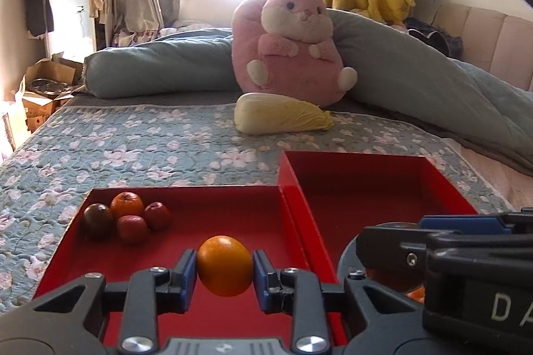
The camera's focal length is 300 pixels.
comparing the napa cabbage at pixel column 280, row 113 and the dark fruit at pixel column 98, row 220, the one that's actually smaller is the dark fruit.
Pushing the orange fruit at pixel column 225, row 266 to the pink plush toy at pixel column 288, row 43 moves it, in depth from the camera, farther
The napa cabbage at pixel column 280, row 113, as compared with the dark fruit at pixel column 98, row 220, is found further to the right in the image.
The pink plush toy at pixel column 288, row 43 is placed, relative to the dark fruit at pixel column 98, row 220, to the right in this shot.
